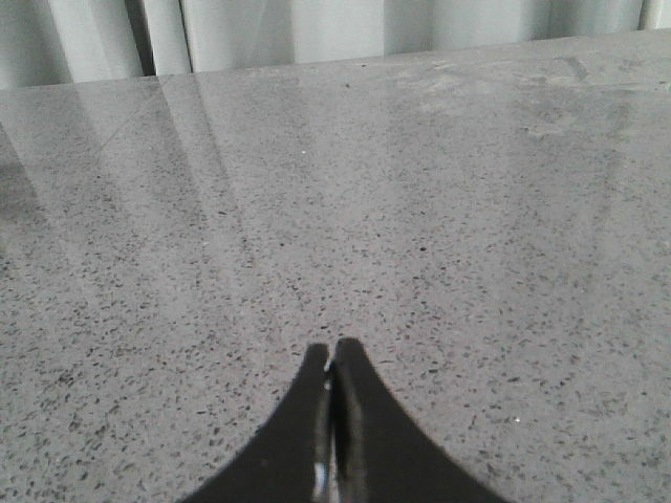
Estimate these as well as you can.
Input: How far does the spot at pixel (535,243) lie from the point of view of this shot in inches?
Output: About 10.2 inches
Input: Depth estimate for the spot at pixel (46,17), please. Give it in inches.
Output: About 24.5 inches
Input: How far is the spot at pixel (535,243) away from the spot at pixel (60,429) in inches?
Output: About 8.7 inches
Input: Judge whether the spot at pixel (40,94) lies more than 50 inches away from the camera. True or false?
Output: False
Input: Estimate the distance from the camera to the spot at pixel (499,399). Give it in inches.
Output: About 7.1 inches
